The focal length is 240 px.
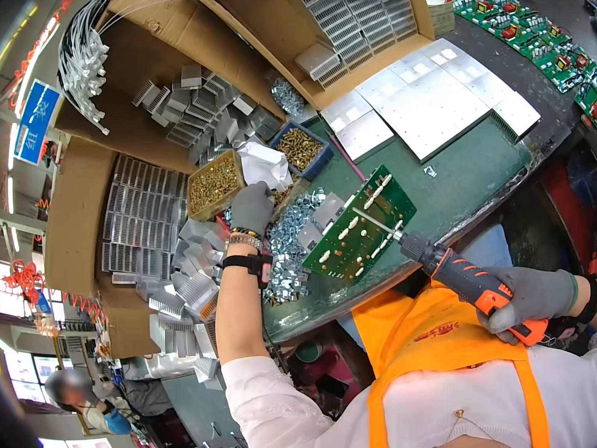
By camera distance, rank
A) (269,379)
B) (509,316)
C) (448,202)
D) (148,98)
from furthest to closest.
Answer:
(148,98) > (448,202) > (269,379) > (509,316)

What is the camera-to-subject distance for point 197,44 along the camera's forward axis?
31.6 centimetres

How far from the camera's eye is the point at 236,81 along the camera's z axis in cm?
42.7

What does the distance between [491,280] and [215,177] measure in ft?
2.041

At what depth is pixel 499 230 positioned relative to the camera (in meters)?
0.425

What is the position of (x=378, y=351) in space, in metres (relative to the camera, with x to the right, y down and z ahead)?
(0.193, 0.324, 0.500)

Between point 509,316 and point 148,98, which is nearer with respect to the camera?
point 509,316

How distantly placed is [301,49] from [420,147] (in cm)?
41.5

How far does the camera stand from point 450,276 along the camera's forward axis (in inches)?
8.31

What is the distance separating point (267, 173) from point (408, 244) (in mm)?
391

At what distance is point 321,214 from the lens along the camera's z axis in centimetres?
39.6

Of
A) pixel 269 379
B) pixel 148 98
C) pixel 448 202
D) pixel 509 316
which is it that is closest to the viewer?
pixel 509 316

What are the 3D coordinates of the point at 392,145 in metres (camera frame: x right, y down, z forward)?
(0.201, -0.169, 0.457)

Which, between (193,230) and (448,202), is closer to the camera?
(448,202)

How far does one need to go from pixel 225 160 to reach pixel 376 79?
1.455 feet

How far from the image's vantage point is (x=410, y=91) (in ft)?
1.392

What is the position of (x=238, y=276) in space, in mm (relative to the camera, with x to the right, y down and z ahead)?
(-102, 88, 382)

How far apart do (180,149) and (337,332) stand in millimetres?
864

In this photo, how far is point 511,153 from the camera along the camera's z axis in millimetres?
311

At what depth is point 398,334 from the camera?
45.4 centimetres

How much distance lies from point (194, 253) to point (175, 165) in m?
0.267

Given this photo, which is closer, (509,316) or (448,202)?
(509,316)

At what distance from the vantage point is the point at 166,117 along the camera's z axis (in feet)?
1.717
